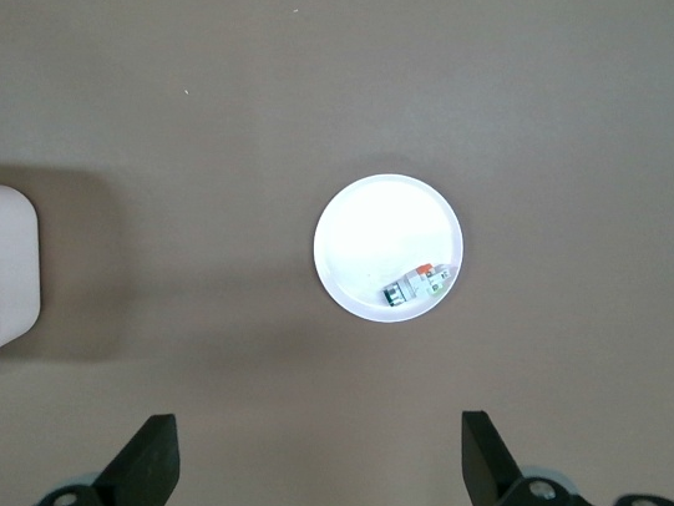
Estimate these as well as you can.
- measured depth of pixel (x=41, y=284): 25.4 in
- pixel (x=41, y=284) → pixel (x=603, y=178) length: 29.1 in
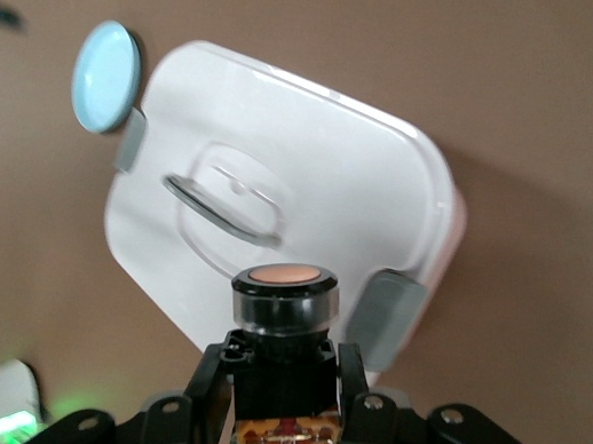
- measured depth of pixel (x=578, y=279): 13.7 in
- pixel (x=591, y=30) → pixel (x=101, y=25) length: 30.7 in
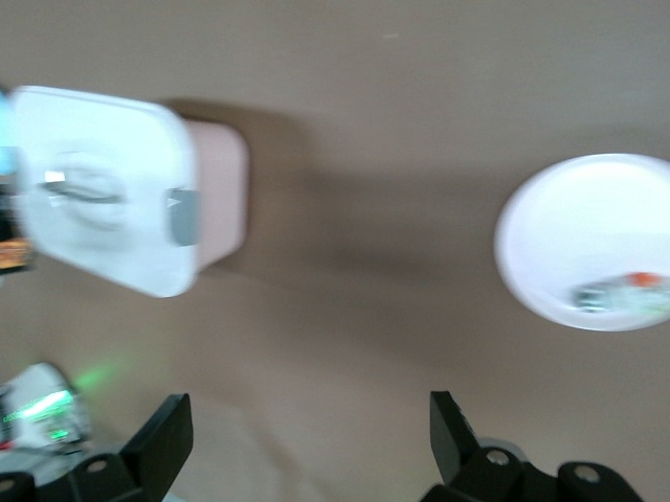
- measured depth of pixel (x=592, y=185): 16.0 in
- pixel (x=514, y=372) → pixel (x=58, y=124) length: 25.9 in
